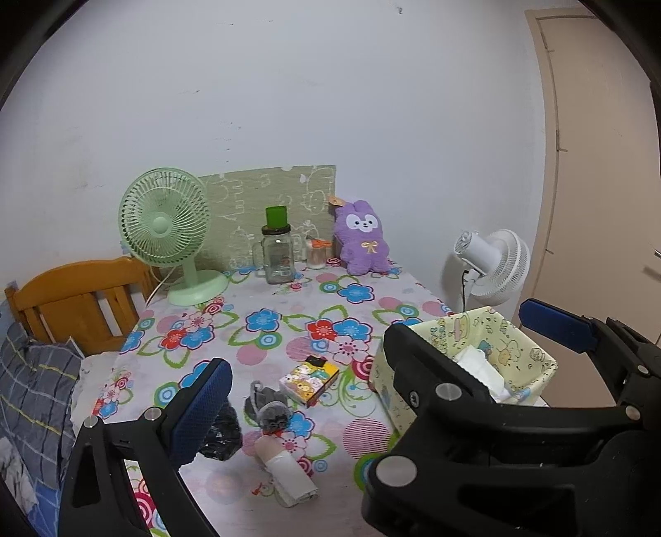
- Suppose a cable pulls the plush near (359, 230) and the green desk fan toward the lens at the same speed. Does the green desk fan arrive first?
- Yes
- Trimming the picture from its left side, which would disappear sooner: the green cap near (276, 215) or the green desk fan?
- The green desk fan
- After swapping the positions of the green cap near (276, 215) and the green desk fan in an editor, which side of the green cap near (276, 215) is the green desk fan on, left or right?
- Right
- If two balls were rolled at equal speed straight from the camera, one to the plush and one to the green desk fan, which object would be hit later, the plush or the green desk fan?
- The plush
